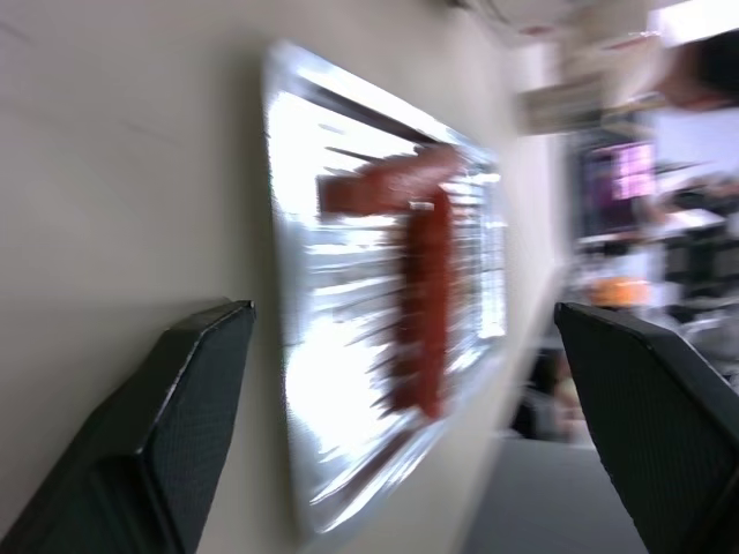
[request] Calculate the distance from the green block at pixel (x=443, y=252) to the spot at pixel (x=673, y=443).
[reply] no green block in this image
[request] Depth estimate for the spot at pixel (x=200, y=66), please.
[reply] approximately 9.3 centimetres
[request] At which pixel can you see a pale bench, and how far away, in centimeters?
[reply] (x=117, y=173), 7.9 centimetres
